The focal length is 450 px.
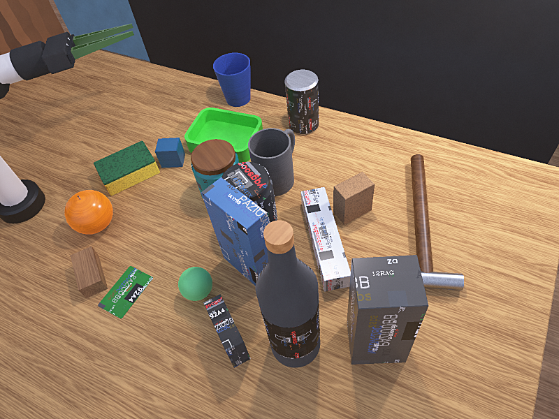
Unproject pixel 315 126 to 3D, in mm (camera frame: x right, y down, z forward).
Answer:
(76, -177, 959)

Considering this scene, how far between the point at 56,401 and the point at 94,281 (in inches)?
7.35

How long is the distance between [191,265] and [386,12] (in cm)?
76.8

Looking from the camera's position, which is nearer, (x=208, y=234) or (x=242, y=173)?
(x=242, y=173)

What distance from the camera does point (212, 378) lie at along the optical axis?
2.206 ft

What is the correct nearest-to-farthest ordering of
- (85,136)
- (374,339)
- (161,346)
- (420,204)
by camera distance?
1. (374,339)
2. (161,346)
3. (420,204)
4. (85,136)

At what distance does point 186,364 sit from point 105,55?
2.946 ft

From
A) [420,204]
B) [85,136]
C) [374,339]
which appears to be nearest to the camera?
[374,339]

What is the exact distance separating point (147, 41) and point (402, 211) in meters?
1.164

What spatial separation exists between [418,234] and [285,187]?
257 mm

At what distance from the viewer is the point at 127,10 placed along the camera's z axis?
7.754 ft

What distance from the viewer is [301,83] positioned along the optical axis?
880 millimetres

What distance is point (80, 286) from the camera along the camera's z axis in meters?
0.753

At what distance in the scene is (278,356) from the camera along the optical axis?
0.657m

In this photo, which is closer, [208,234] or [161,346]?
[161,346]

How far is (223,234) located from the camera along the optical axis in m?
0.704

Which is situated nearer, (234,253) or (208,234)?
(234,253)

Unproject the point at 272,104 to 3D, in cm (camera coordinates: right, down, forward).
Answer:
(-1.5, -24.1, 103.7)

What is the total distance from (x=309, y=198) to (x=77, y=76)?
750 mm

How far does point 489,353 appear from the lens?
66.0cm

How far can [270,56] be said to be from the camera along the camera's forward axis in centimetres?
136.7

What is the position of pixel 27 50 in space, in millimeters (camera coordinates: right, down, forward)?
(-466, -294, 838)

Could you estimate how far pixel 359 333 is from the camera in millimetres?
573
